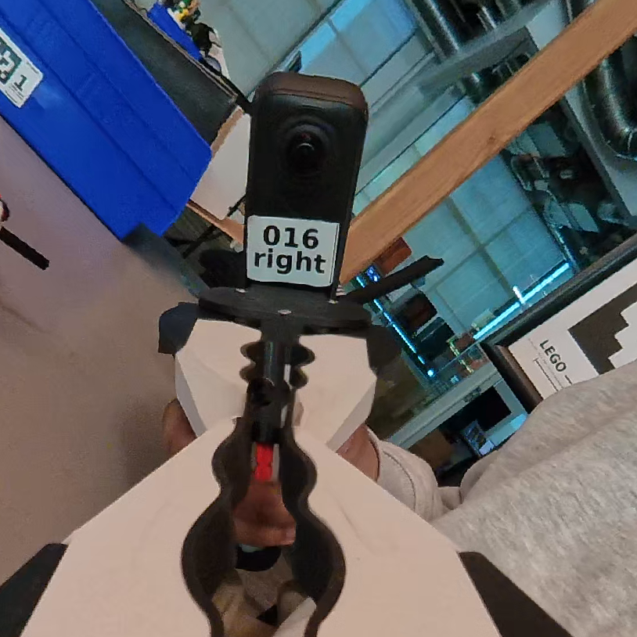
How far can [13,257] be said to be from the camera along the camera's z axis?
341 mm

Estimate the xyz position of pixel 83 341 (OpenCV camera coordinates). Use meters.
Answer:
(-0.125, 0.016, 0.334)

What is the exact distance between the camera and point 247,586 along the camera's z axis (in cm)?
26.5

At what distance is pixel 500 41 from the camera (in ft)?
15.30

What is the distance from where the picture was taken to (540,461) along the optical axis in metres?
0.33

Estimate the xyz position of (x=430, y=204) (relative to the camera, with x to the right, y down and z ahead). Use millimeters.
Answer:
(464, -429, 3001)

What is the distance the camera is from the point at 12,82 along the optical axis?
0.50 meters

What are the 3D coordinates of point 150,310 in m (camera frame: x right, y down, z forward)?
(-0.126, 0.000, 0.478)

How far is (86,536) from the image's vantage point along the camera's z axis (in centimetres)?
9.0

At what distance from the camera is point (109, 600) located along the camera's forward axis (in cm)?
7.6

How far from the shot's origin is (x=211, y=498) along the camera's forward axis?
0.329 ft

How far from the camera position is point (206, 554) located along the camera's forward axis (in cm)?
9.0
